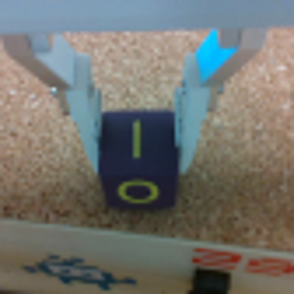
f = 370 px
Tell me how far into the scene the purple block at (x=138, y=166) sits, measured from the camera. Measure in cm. 17.2 cm
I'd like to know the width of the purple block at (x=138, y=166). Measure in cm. 3.6 cm
